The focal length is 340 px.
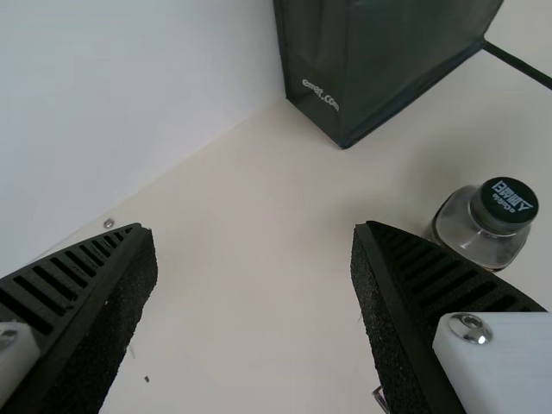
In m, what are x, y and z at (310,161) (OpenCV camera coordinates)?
(0.046, -0.055, 0.458)

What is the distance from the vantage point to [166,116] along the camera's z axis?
0.411 meters

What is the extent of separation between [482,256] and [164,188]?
384mm

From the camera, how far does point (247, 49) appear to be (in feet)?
1.355

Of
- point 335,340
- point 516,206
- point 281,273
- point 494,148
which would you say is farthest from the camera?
point 494,148

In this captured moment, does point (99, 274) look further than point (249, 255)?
No

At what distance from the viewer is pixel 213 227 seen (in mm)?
434

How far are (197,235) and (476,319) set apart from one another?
1.287 feet

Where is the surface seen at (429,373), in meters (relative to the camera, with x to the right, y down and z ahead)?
(0.030, 0.033, 0.064)

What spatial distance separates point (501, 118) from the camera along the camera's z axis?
0.449 m

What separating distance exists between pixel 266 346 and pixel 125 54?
1.103 ft

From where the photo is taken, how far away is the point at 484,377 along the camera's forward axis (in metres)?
0.057

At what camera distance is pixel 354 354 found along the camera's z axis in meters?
0.353

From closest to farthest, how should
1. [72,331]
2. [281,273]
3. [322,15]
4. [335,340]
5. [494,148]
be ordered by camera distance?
[72,331]
[322,15]
[335,340]
[281,273]
[494,148]

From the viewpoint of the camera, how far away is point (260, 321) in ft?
1.242

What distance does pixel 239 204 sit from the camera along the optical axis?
444 mm

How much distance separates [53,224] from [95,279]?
1.345ft

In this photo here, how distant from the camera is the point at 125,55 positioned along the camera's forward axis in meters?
0.331

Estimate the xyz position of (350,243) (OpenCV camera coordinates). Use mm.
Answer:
(89, 50, 404)

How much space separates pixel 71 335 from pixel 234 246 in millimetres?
350

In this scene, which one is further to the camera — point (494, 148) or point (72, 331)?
point (494, 148)

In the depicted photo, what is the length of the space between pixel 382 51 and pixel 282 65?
14.7 cm
